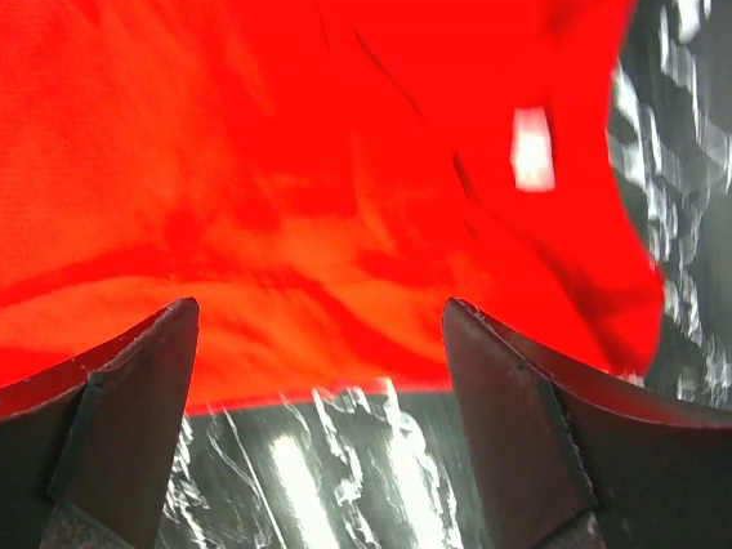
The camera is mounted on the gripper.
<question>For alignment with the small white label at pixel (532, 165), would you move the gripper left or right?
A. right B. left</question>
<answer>A</answer>
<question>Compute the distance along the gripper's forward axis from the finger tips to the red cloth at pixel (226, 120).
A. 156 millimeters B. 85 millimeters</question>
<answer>A</answer>
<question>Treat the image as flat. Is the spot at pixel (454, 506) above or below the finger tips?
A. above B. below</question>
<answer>B</answer>
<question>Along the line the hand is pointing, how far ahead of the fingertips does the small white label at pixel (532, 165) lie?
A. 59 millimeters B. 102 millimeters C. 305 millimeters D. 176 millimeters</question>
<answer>B</answer>
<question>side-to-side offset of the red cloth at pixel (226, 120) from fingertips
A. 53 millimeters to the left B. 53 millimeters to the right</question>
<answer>A</answer>
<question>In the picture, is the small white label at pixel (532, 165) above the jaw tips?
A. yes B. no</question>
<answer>A</answer>
